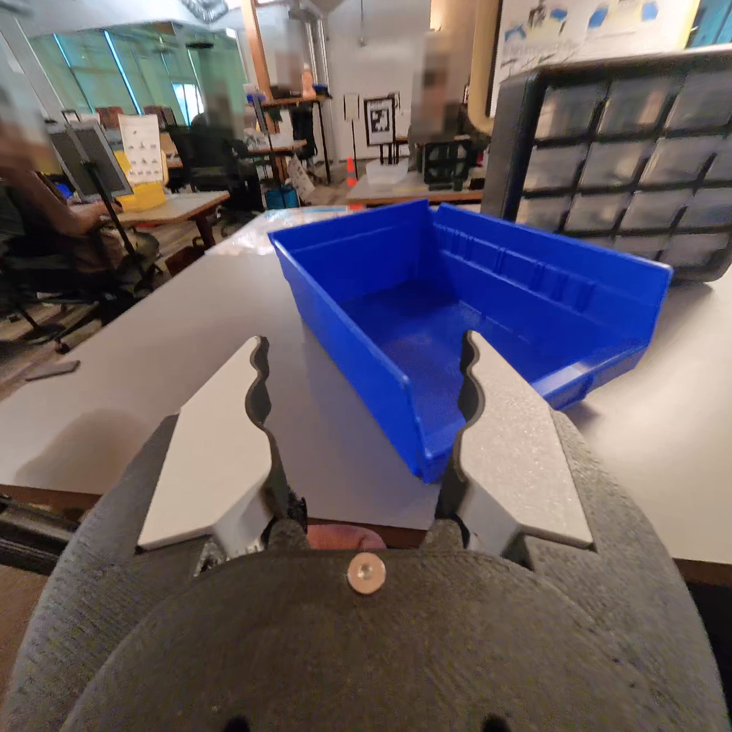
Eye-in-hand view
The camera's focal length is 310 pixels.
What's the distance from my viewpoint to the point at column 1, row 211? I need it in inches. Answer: The point at column 1, row 211 sits about 52.4 inches away.
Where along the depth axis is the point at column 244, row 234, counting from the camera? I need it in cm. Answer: 67.8 centimetres.
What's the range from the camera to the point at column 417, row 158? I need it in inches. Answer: The point at column 417, row 158 sits about 80.9 inches away.
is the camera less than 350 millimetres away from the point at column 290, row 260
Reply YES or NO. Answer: YES.
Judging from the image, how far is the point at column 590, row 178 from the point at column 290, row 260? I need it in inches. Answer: About 13.1 inches, straight-line.
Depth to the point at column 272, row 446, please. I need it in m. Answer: Depth: 0.078 metres.
